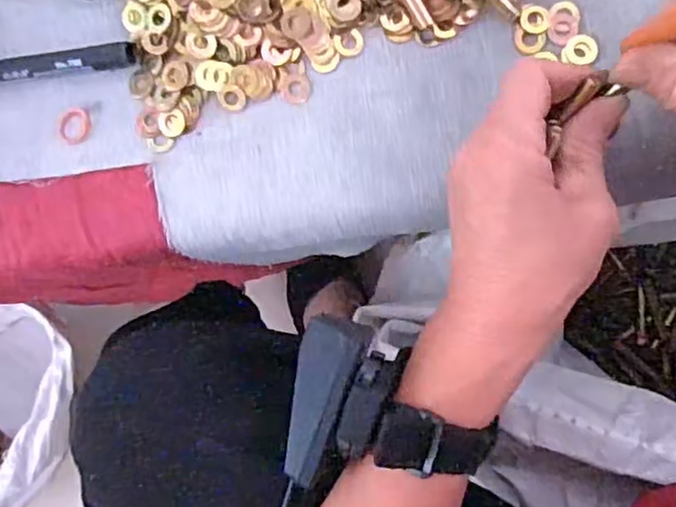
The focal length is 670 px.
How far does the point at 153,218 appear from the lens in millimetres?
378

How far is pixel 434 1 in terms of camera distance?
349mm

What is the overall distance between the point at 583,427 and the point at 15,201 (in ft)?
1.115

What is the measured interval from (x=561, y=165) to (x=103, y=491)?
0.875 ft

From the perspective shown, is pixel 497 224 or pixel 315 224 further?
pixel 315 224

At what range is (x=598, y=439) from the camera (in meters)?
0.356

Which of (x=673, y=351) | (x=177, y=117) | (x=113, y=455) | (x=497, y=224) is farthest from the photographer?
(x=673, y=351)

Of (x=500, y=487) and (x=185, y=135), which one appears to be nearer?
(x=185, y=135)

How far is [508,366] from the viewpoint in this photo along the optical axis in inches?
10.82

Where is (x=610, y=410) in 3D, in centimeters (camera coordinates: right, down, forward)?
(15.2, 8.7, 36.7)

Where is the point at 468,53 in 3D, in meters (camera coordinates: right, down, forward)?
(0.071, -0.108, 0.353)

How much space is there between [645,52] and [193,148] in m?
0.237

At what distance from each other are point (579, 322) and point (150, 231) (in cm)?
39.1

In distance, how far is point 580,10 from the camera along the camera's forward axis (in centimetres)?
34.7

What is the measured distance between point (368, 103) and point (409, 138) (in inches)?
1.15

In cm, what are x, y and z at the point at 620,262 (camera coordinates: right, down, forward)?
(25.0, 0.8, 57.9)

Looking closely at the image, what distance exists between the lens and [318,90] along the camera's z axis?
1.190 feet

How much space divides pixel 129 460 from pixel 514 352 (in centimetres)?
19.9

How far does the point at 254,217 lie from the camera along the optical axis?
0.370 m

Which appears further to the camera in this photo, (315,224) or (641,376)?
(641,376)

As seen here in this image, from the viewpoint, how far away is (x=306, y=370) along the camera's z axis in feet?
0.969

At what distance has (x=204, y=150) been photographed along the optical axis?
0.377 m

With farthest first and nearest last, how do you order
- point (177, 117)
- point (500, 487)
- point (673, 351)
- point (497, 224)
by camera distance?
1. point (673, 351)
2. point (500, 487)
3. point (177, 117)
4. point (497, 224)
